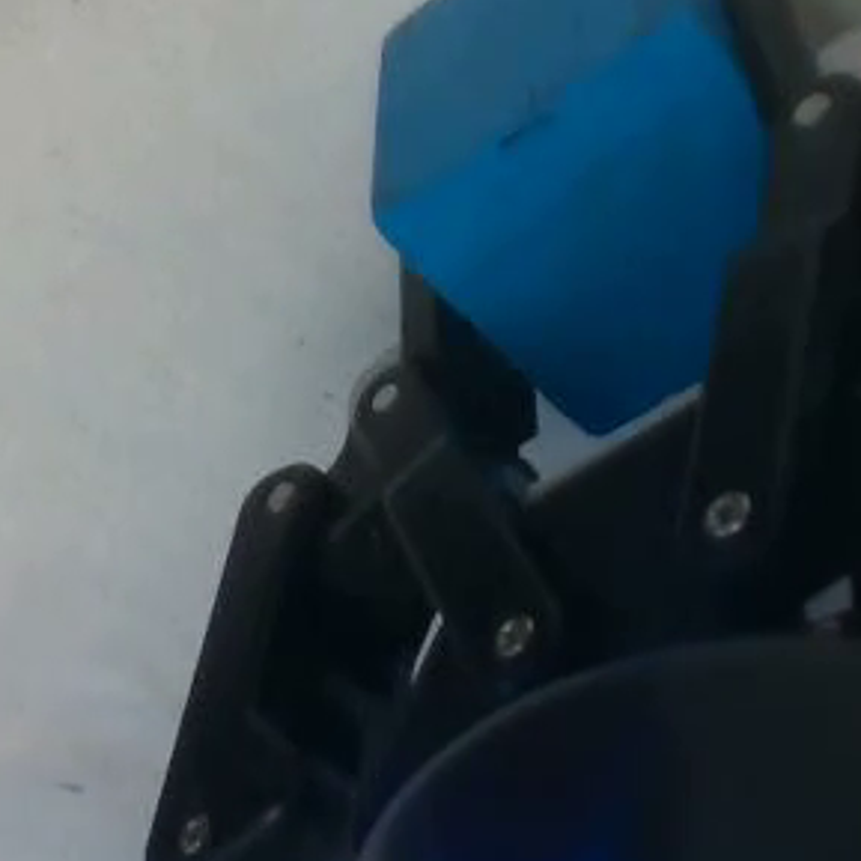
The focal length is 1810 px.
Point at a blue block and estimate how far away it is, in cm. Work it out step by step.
Position in the image: (567, 192)
Edge pixels: (433, 290), (745, 56)
Span in pixels = √((745 - 433)² + (290 - 56)²) = 390 px
Real span ≈ 4.9 cm
Distance from the camera = focal length · real span / span in pixels = 1810 · 4.9 / 390 = 22.7 cm
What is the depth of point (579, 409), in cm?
25.0
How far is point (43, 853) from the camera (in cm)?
41.2
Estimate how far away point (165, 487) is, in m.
0.336
